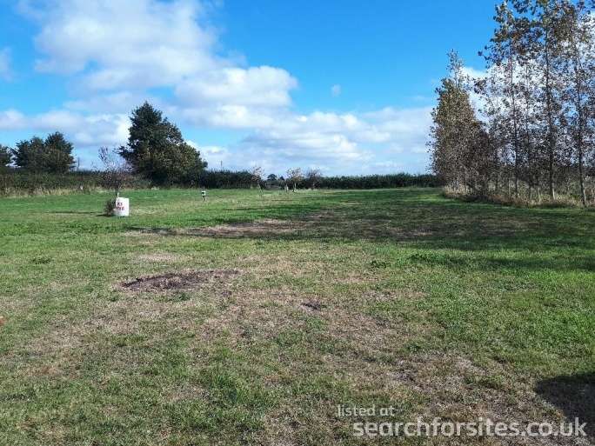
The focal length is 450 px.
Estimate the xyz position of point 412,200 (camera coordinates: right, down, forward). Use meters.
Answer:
(7.48, -1.47, 28.98)

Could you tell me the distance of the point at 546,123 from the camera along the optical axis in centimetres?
2150

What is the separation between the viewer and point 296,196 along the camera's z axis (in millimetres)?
39812

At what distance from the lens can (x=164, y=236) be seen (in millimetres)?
12195

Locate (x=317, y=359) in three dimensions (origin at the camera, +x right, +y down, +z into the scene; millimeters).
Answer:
(174, 1213, 3967)

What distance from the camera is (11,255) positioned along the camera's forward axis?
915cm

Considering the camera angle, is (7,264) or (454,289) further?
(7,264)

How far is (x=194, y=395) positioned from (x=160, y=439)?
0.54m

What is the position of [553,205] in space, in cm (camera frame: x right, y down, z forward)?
(1154, -78, 2012)

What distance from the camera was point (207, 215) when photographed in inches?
731

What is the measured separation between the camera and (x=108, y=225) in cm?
1431

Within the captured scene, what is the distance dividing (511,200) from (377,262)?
1754 centimetres

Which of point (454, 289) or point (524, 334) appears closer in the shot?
point (524, 334)

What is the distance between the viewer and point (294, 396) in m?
3.31

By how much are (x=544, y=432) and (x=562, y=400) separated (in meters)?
0.46

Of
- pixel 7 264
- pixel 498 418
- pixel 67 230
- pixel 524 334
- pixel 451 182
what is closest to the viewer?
pixel 498 418

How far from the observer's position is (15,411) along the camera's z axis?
3.14m

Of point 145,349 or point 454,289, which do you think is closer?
point 145,349

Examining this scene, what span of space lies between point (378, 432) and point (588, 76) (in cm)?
2153

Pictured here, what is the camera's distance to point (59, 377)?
3678mm

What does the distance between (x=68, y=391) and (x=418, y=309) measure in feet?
12.2

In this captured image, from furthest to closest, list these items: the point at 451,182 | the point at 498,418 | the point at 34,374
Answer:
the point at 451,182, the point at 34,374, the point at 498,418

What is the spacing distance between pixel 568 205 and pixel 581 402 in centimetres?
1941
